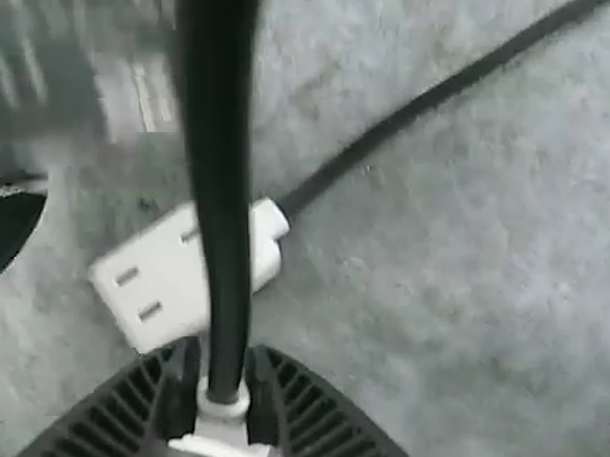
[request] If I'm looking through this camera, how far away is pixel (603, 376), in m? Return JSON.
[reply] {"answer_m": 0.182}
[request] Need to know if pixel (332, 442) is further from the camera than pixel (24, 442). Return JSON.
[reply] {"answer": false}
[request] the depth at pixel (128, 168), in m? Return JSON.
[reply] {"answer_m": 0.207}
[request] For this image, determine the depth of pixel (373, 195). Answer in m. Return JSON.
[reply] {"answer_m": 0.199}
[request] Could you tell me how far apart pixel (341, 118) and pixel (603, 376) really are, in m? Return JSON.
[reply] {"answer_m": 0.107}
[request] Tell me if pixel (353, 236) is beyond 0.084 meters from the camera. Return JSON.
[reply] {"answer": true}
[request] Give the 3D distance separating pixel (332, 442) and pixel (24, 442). Answer in m. Return JSON.
[reply] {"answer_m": 0.133}
[request] What's the z-distance of pixel (341, 118) from the camera, in m? Return JSON.
[reply] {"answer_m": 0.205}
